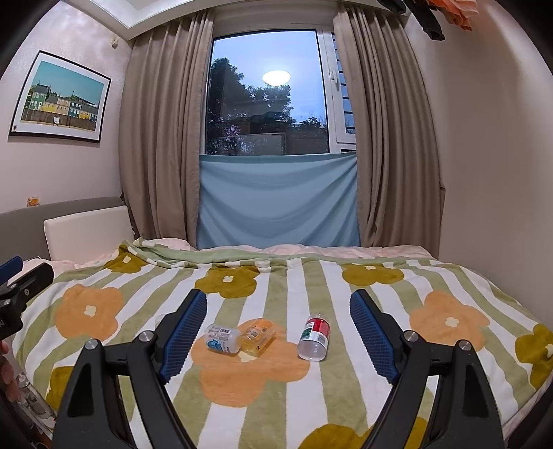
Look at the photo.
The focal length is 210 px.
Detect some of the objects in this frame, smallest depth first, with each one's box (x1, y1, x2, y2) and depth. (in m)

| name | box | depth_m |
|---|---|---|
| clear plastic bottle | [297, 313, 330, 361] | 0.398 |
| clear plastic bottle | [240, 318, 276, 357] | 0.426 |
| clear plastic bottle | [204, 324, 241, 354] | 0.429 |
| white pillow | [144, 238, 196, 251] | 1.016 |
| beige curtain | [119, 10, 213, 246] | 1.029 |
| beige curtain | [334, 4, 444, 256] | 1.135 |
| light blue cloth | [197, 153, 360, 249] | 1.360 |

